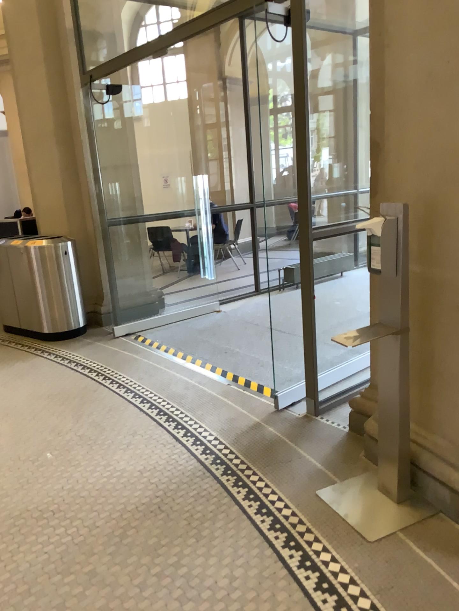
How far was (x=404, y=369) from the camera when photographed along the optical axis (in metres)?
2.16

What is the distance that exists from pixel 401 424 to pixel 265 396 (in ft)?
4.52

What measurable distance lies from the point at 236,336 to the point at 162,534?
273 centimetres

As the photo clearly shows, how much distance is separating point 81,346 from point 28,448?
6.43 feet

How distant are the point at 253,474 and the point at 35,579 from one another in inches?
42.9

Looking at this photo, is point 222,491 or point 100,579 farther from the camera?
point 222,491

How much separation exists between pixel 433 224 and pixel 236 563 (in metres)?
1.60

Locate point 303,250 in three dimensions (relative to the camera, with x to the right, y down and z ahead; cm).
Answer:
(42, -31, 294)

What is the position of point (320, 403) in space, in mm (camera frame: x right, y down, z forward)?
(588, 652, 3311)

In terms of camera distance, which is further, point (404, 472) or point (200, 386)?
point (200, 386)

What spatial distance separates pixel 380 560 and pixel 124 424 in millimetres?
1808

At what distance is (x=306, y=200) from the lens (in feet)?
9.39

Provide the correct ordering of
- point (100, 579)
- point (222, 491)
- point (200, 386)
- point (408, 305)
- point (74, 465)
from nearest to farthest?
1. point (100, 579)
2. point (408, 305)
3. point (222, 491)
4. point (74, 465)
5. point (200, 386)

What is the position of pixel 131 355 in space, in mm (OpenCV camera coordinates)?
(-887, 466, 4543)

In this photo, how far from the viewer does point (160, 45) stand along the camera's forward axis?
370 cm

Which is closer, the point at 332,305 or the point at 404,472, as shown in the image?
the point at 404,472

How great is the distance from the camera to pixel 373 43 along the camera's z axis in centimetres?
224

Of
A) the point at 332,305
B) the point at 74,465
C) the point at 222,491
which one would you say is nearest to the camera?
the point at 222,491

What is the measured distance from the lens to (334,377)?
12.0 ft

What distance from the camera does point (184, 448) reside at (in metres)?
2.91

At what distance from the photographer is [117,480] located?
2.65 metres

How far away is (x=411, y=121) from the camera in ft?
6.95

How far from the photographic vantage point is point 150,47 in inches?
148
